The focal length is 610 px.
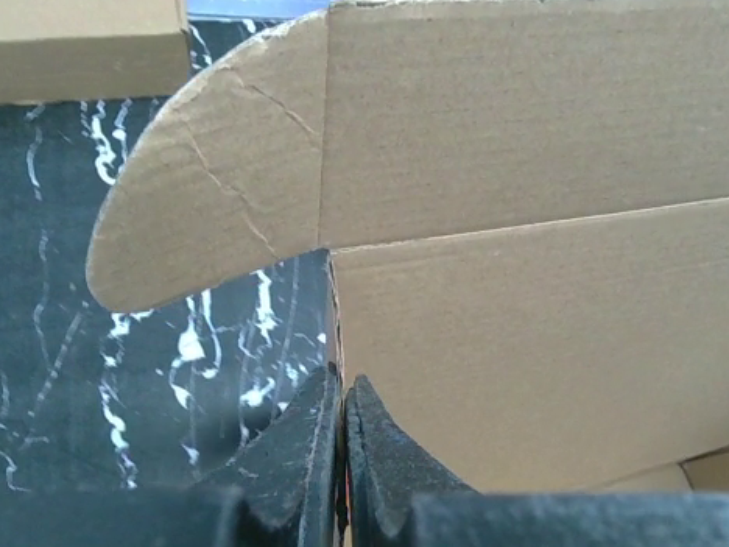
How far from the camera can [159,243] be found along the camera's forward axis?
11.9 centimetres

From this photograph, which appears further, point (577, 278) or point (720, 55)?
point (577, 278)

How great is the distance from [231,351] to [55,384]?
0.325 feet

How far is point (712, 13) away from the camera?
120 millimetres

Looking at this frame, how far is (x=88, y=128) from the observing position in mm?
404

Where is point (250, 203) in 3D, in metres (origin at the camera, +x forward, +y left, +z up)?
(0.120, 0.022, 0.014)

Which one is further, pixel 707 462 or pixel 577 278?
pixel 707 462

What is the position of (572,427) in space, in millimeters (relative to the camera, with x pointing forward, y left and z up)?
(257, -88, -66)

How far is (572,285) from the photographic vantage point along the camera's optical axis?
0.582 ft

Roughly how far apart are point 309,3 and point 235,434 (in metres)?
0.332

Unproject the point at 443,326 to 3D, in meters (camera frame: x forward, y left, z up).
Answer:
(0.175, -0.023, -0.015)

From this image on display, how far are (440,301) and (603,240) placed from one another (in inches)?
1.83

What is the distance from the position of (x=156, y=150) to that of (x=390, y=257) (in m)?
0.061

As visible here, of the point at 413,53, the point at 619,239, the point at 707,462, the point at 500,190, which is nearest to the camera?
the point at 413,53

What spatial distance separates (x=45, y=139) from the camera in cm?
39.4

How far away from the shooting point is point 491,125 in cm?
12.6

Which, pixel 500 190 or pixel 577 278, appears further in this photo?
pixel 577 278

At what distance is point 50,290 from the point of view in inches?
13.94

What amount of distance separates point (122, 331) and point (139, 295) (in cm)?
24.8

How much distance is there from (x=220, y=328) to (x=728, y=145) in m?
0.284

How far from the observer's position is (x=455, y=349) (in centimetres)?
18.6

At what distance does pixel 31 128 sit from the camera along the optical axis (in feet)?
1.297

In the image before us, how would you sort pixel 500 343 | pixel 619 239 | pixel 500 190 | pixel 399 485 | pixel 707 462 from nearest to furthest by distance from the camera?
pixel 399 485, pixel 500 190, pixel 619 239, pixel 500 343, pixel 707 462
